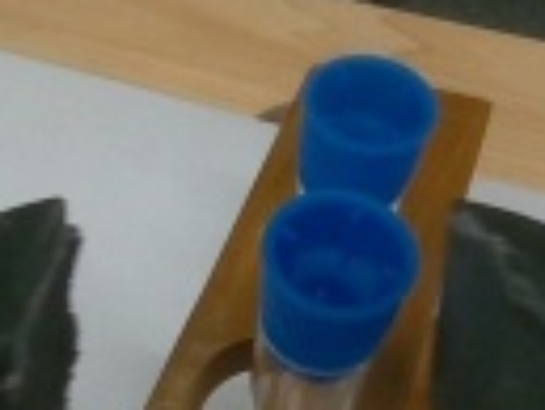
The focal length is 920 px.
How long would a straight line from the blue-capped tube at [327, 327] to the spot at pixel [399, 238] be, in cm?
Approx. 1.2 cm
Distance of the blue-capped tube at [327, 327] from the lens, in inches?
Approx. 3.8 in
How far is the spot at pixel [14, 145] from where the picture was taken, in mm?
Approx. 289 mm
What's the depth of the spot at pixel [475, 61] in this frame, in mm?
Approx. 349 mm
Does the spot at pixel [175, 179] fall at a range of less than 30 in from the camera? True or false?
True
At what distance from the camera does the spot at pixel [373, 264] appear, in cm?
Approx. 10.2 cm
